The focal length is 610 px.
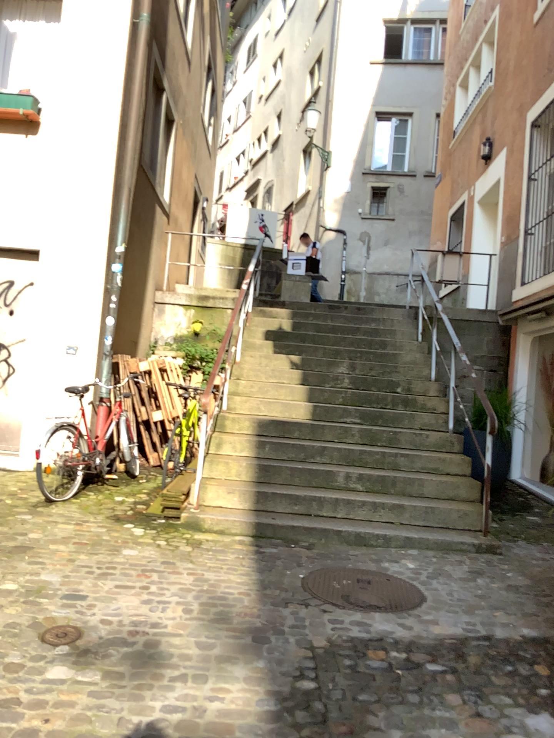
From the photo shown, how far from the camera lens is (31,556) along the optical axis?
3.65 m

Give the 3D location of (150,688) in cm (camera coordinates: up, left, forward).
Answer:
(-124, 49, 235)

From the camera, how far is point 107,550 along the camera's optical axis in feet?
12.6

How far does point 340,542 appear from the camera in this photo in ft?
14.7

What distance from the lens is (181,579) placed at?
349 centimetres

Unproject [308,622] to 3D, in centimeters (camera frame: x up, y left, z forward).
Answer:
(-128, -15, 307)

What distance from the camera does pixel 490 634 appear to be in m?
3.04

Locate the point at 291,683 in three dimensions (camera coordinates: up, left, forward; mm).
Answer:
(-1280, -53, 2477)

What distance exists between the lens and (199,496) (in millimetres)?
4801

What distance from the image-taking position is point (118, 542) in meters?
4.03

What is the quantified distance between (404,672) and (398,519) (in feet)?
7.29

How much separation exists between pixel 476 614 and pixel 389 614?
0.48m

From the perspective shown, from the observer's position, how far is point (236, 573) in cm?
367

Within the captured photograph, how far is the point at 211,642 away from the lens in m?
2.76

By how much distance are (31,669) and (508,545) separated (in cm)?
359
